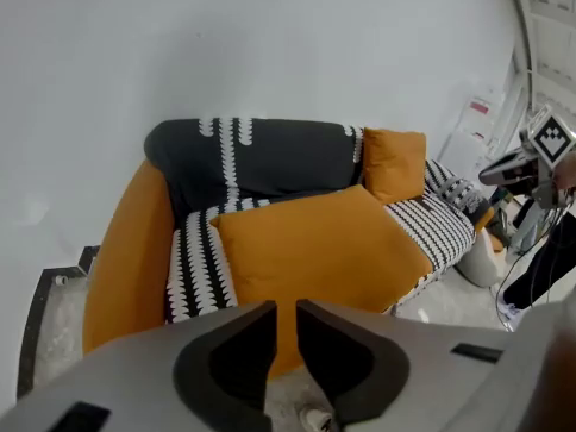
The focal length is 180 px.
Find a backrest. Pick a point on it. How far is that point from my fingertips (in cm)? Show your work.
Where the fingertips would meet: pixel (284, 296), depth ≈ 11.0 cm
Backrest: pixel (213, 161), depth ≈ 56.2 cm
Ahead = object depth − fingertip depth = 56.2 − 11.0 = 45.2 cm
Right of the fingertips ≈ -20.3 cm
Down from the fingertips ≈ -22.8 cm
Total distance = √(ahead² + right² + down²) = √(45.2² + (-20.3)² + (-22.8)²) = 54.5 cm
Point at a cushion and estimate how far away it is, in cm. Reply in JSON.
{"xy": [393, 157], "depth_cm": 65.7}
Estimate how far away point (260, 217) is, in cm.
43.1
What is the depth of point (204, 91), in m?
0.483
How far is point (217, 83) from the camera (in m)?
0.485
